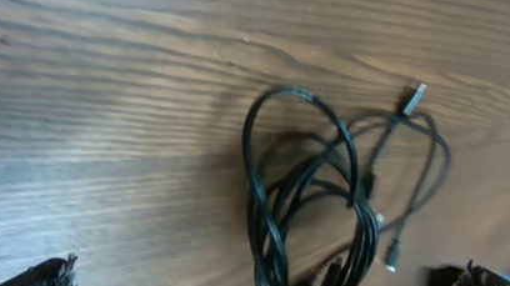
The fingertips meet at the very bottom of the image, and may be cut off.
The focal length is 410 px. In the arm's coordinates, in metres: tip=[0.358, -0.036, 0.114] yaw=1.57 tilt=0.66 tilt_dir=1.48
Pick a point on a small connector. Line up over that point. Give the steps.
Small connector: at (391, 254)
Spot straight below the gripper: (97, 104)
Error right in the picture ≈ 0.282 m
Error up in the picture ≈ -0.266 m
Picture right, in the arm's axes = (cos(yaw), sin(yaw)) = (cos(1.57), sin(1.57)) = (0.001, 1.000)
Picture up, in the arm's axes = (-sin(yaw), cos(yaw)) = (-1.000, 0.001)
Move = error right · picture right + error up · picture up = 0.282 · (0.001, 1.000) + (-0.266) · (-1.000, 0.001) = (0.266, 0.282) m
Target = tip + move = (0.358, -0.036) + (0.266, 0.282) = (0.624, 0.246) m
Distance to move = √(0.266² + 0.282²) = 0.388 m
Already lined up (within 0.02 m)? 0.388 ≥ 0.02, so no
